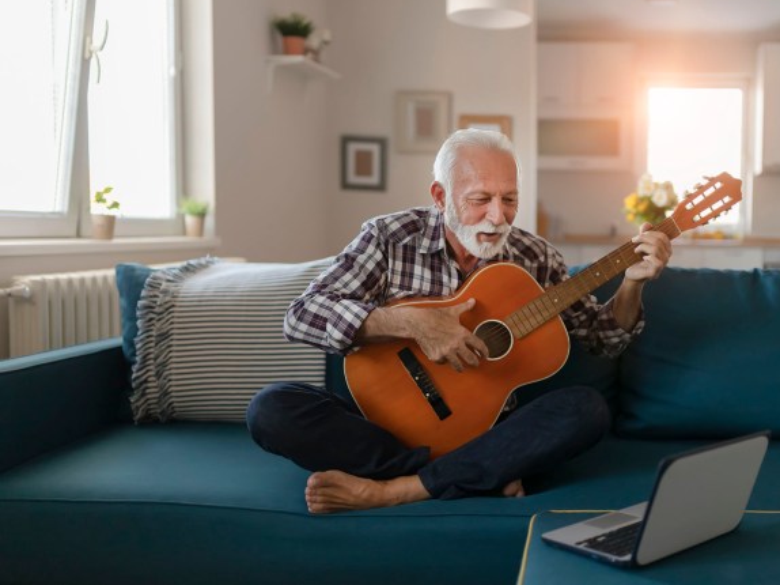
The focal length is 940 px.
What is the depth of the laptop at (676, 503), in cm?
135.1
